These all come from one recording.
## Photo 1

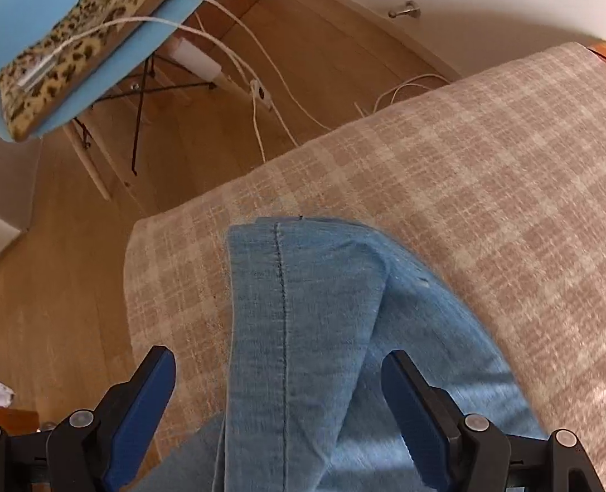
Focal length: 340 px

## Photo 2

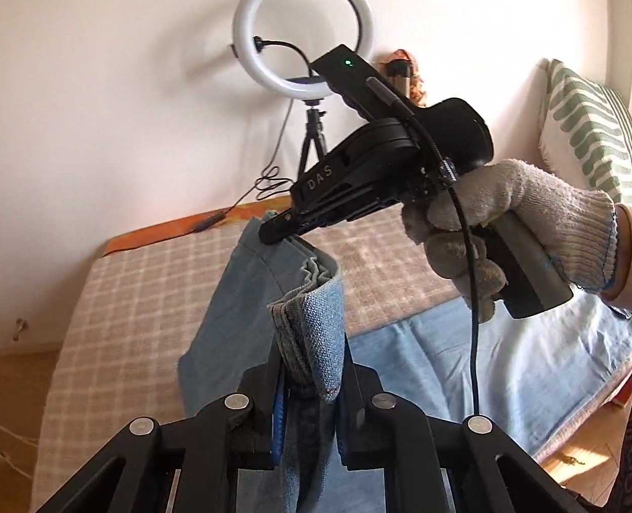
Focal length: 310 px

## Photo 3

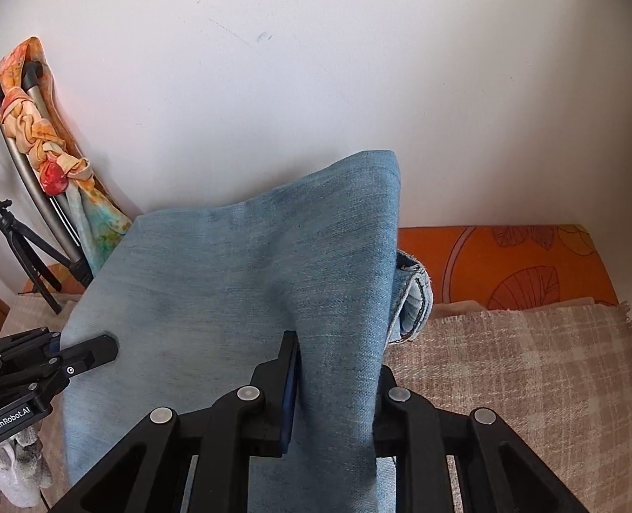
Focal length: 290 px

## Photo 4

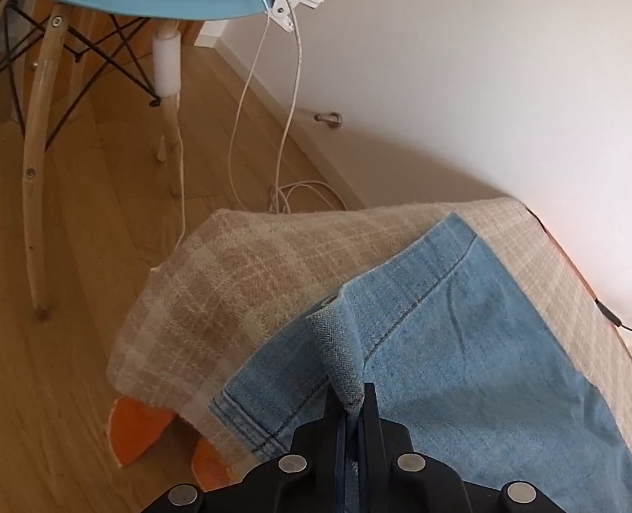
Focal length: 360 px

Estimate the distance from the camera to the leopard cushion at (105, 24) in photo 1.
278 mm
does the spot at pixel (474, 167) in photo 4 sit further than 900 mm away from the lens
Nope
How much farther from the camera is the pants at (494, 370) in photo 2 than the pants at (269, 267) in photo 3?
147 mm
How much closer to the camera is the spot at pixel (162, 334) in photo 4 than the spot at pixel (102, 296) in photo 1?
522 mm
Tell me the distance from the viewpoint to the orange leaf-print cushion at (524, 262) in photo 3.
194 mm
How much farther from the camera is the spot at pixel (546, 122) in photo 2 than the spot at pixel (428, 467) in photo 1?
608 mm
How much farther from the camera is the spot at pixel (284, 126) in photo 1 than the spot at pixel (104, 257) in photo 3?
500 mm
